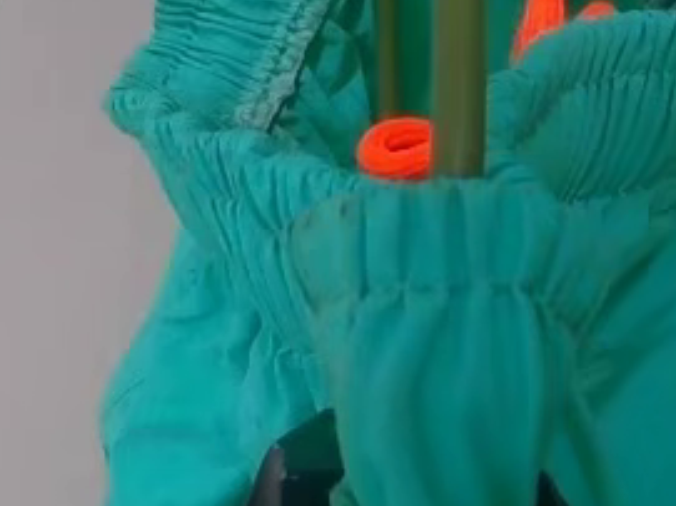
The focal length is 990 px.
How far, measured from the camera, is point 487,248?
6.1cm

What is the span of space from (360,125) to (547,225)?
3.46 inches

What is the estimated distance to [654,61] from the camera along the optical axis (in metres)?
0.121

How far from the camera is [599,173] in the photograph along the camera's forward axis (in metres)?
0.117

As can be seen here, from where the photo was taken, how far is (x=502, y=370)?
6.0 centimetres

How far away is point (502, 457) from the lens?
6.0cm

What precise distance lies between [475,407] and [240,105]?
0.292 feet

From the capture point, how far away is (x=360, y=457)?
0.060 m

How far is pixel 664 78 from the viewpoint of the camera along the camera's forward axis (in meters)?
0.122

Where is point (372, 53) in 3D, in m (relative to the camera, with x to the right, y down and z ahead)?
(0.005, -0.029, 0.150)

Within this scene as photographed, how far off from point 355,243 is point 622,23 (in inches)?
2.74

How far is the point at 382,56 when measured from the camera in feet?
0.492

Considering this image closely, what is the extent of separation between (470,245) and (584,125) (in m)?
0.060

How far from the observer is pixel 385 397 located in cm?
6.0

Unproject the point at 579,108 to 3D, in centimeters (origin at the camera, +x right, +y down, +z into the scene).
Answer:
(2.7, -1.6, 11.6)

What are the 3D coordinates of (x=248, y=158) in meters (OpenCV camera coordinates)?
(-0.010, -0.010, 0.107)
